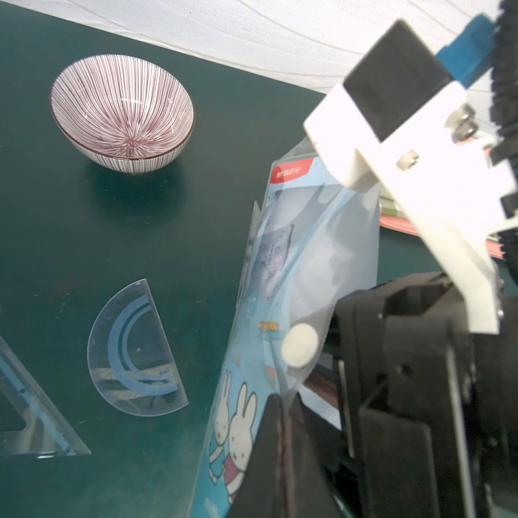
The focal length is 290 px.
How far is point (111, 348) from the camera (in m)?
0.229
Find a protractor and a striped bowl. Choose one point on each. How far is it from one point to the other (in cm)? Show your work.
Protractor: pixel (135, 355), depth ≈ 23.3 cm
Striped bowl: pixel (122, 112), depth ≈ 29.1 cm
Gap in the image plane ≈ 21.3 cm
Depth gap = 29.1 − 23.3 = 5.8 cm
Straight-line distance = √(gap in the image plane² + depth gap²) = √(21.3² + 5.8²) = 22.1 cm
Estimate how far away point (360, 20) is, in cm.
37.6
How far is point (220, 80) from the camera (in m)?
0.382
